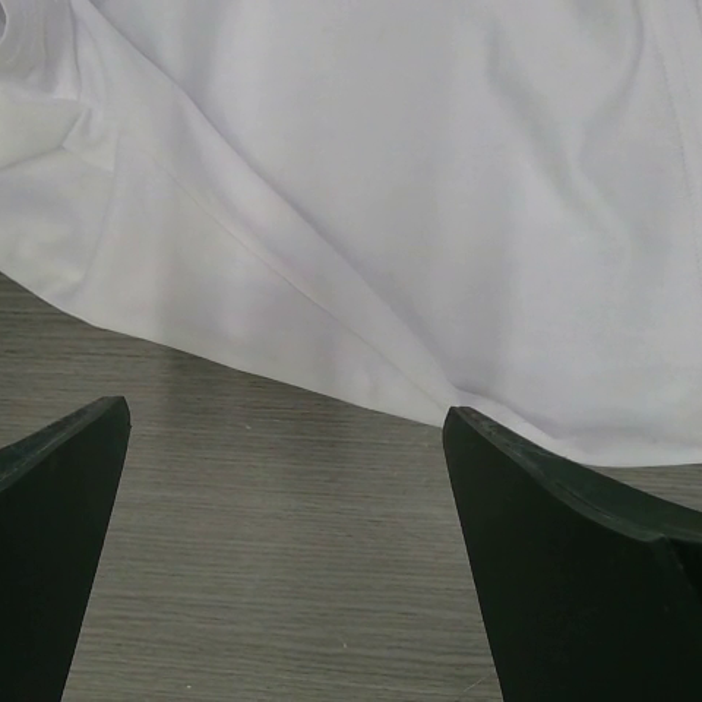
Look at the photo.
distance camera to the white cloth seen at (410, 208): 25.2 cm
the white cloth seen at (410, 208) lateral side: right
